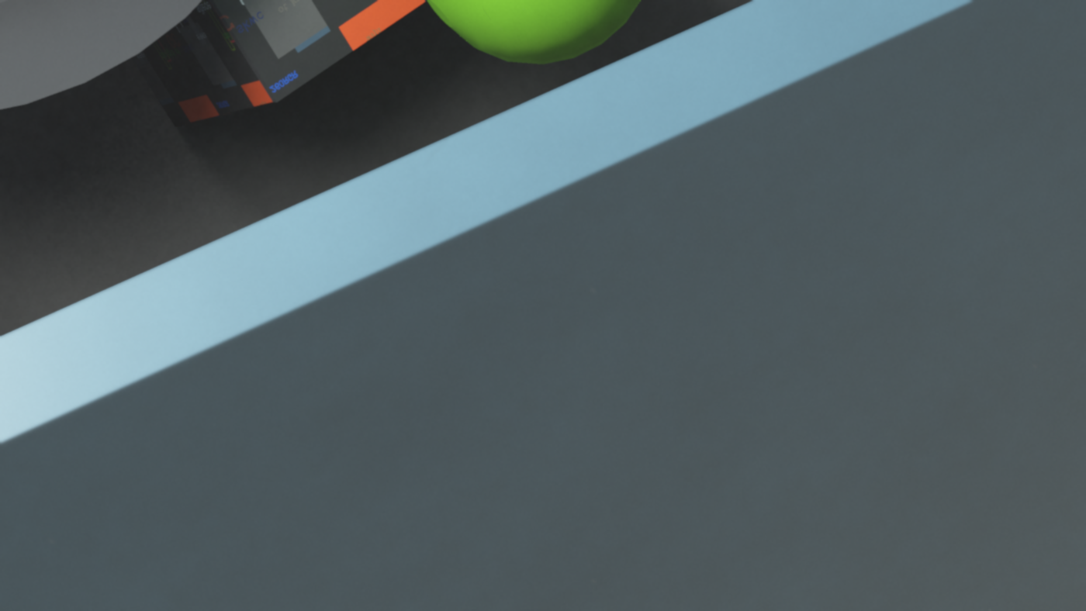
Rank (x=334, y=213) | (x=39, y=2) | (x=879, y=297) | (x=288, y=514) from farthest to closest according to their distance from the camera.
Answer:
(x=39, y=2)
(x=879, y=297)
(x=288, y=514)
(x=334, y=213)

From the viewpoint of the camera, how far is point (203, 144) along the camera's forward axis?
1216 millimetres

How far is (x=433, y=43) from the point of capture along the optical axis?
48.74 inches

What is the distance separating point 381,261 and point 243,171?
55.7cm

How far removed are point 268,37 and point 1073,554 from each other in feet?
1.104

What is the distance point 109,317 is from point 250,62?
0.482 metres

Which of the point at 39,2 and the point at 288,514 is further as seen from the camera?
the point at 39,2

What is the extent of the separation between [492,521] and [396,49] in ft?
1.658

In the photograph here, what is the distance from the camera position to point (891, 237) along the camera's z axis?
74.4 centimetres

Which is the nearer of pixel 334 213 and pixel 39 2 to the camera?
pixel 334 213

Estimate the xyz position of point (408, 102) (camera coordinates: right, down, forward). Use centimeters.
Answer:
(-4.5, -6.8, 122.5)

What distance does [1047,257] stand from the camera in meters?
0.785

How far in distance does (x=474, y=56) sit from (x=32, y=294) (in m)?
0.170

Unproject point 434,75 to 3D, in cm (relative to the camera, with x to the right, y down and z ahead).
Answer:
(-3.6, -7.7, 123.1)

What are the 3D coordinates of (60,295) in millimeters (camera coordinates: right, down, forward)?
(-155, -3, 1184)

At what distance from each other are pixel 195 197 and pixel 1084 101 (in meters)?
0.514

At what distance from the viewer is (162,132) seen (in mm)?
1219

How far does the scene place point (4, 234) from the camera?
47.13 inches

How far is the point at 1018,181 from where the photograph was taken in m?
0.753

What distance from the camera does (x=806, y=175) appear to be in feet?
2.321

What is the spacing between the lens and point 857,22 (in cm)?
68.6

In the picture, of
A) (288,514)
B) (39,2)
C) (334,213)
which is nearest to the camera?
(334,213)

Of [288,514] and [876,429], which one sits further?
[876,429]
